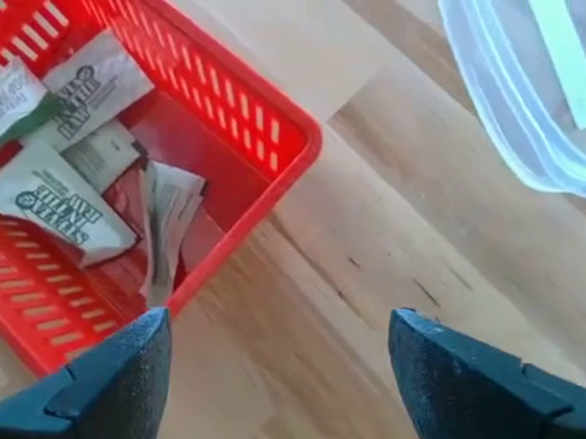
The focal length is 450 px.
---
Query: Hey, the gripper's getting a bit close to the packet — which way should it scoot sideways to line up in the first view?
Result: left
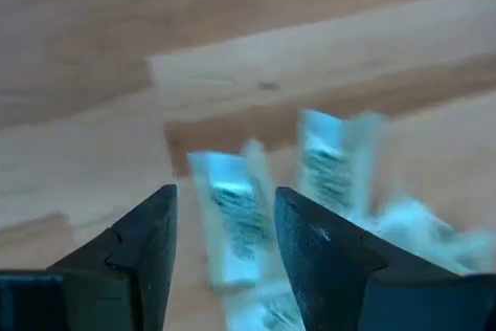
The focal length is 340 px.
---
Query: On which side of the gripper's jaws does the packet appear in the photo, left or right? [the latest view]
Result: right
